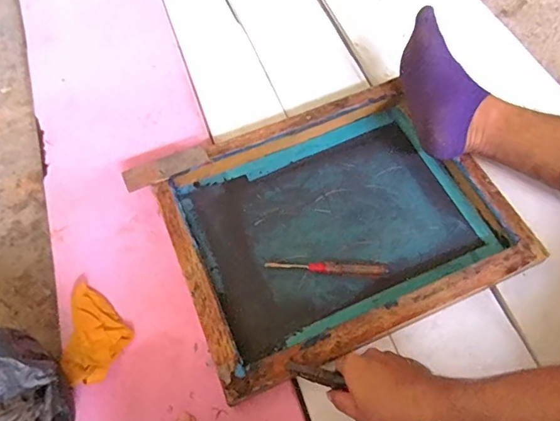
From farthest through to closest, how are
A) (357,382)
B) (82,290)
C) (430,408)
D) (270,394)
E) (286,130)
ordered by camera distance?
(286,130) > (82,290) > (270,394) > (357,382) > (430,408)

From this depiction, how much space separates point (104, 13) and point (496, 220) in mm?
795

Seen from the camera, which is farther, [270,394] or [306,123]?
[306,123]

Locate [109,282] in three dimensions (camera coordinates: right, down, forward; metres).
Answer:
(-0.239, 0.101, 0.650)

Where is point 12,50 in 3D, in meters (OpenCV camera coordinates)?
(-0.512, -0.306, 0.883)

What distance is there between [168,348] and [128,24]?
2.033 ft

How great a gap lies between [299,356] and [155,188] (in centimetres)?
31.9

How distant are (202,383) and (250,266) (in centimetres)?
16.4

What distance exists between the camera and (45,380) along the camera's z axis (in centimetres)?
48.0

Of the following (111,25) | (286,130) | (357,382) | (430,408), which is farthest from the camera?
(111,25)

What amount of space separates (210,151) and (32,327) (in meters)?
0.346

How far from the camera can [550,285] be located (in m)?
0.621

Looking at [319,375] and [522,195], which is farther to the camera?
[522,195]

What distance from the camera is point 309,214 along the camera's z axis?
0.687 m

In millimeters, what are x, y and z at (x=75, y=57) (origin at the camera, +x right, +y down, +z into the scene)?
(-374, -281, 846)

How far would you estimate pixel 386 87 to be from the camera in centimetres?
74.3

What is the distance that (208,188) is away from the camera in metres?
0.711

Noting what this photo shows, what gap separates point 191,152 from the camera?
700 mm

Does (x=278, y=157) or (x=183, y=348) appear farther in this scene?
(x=278, y=157)

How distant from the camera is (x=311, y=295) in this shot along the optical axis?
635mm

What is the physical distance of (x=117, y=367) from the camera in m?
0.598

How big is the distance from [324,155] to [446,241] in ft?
0.726

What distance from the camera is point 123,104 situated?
2.599 feet
